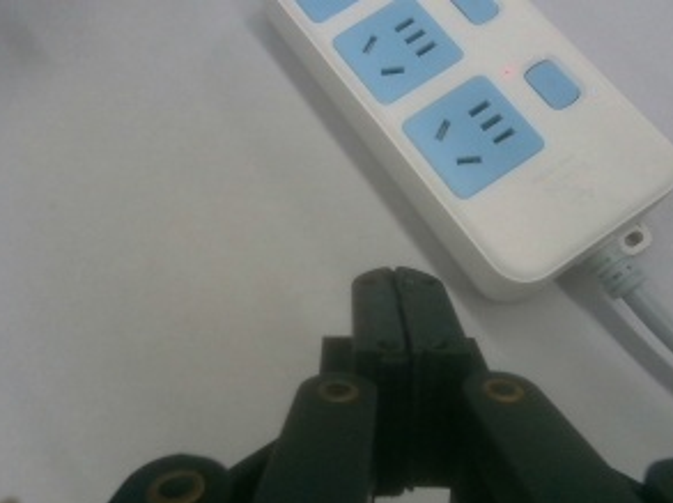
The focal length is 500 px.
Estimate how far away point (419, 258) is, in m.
0.183
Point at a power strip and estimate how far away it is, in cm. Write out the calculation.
Pixel: (529, 164)
Edges: (384, 164), (557, 30)
Size in the image = sqrt((557 - 384)^2 + (164 - 30)^2) = 219 px
Physical size: about 7.3 cm
Depth = focal length * physical size / size in the image = 500 * 7.3 / 219 = 16.7 cm
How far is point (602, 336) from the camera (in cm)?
17.0
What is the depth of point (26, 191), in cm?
20.2
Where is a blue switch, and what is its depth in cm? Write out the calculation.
Pixel: (550, 81)
Edges: (533, 66), (570, 103)
Size in the image = sqrt((570 - 533)^2 + (103 - 66)^2) = 52 px
Physical size: about 1.8 cm
Depth = focal length * physical size / size in the image = 500 * 1.8 / 52 = 17.3 cm
